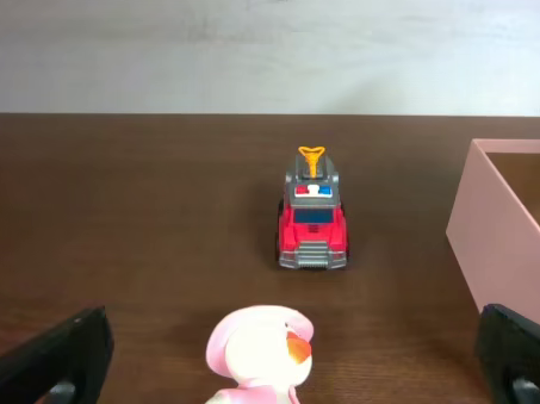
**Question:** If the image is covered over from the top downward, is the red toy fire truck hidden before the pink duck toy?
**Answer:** yes

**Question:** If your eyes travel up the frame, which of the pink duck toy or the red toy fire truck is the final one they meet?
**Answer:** the red toy fire truck

